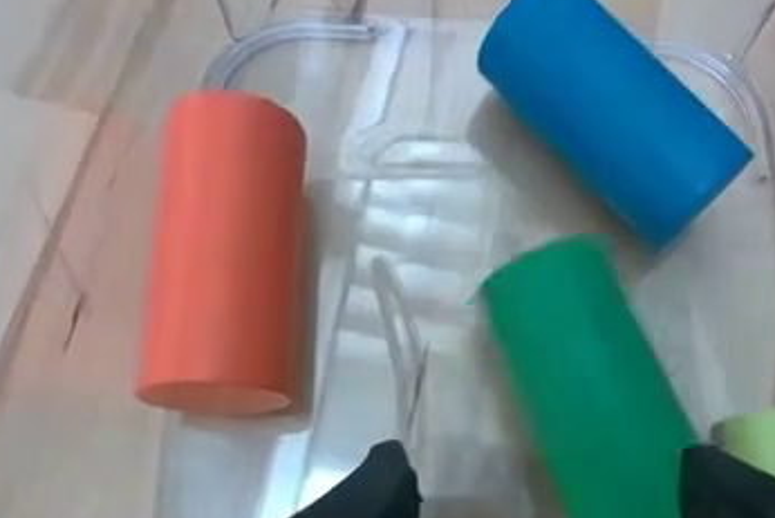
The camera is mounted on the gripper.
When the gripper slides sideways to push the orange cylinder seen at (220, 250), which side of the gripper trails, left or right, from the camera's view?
right

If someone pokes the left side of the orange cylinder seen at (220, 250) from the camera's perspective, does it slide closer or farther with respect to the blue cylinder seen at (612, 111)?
closer

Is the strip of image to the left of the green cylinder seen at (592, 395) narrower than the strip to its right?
no

